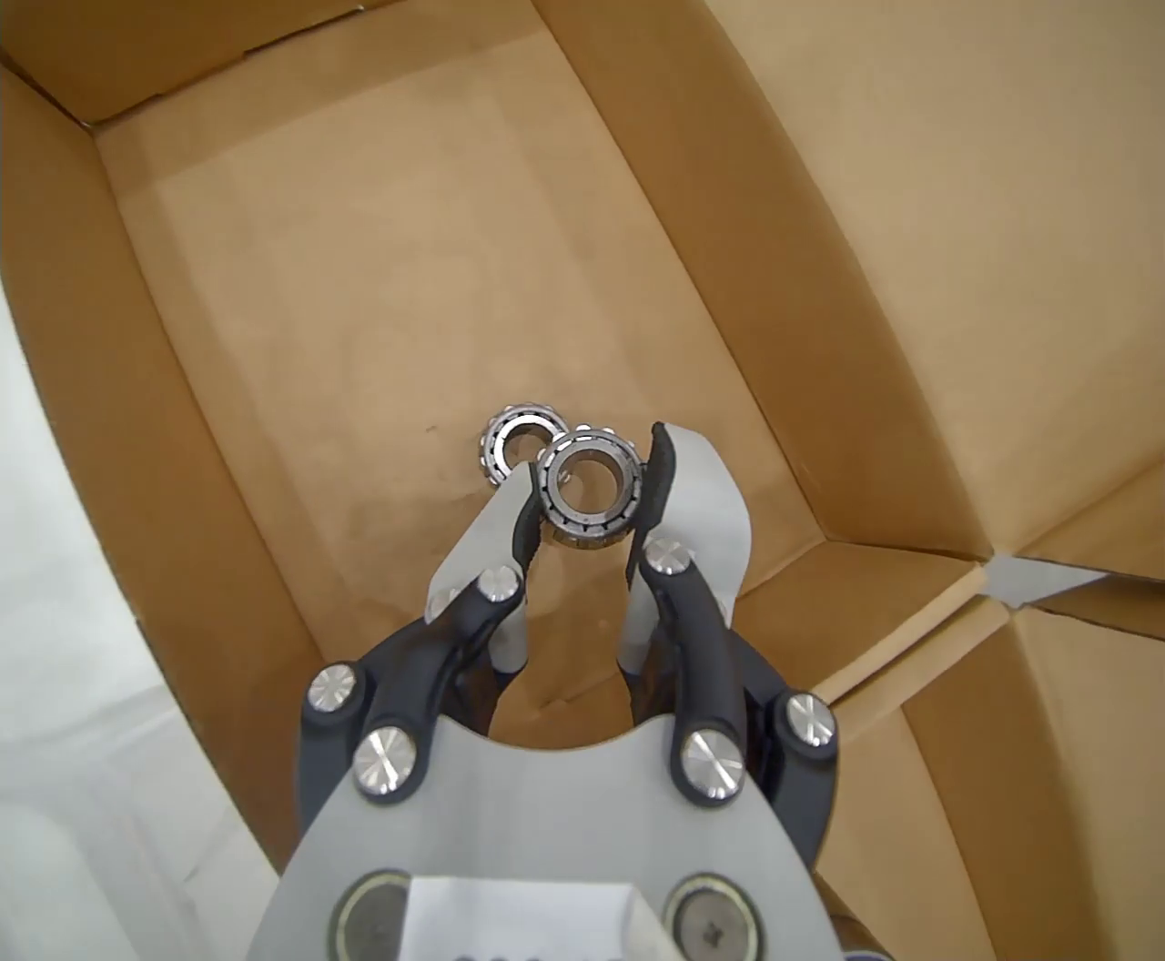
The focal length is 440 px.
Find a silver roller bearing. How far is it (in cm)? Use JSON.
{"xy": [580, 529], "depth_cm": 12.6}
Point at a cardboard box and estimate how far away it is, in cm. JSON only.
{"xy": [280, 285], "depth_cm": 16.6}
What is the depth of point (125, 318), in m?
0.14
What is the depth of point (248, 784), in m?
0.10
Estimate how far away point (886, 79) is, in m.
0.12
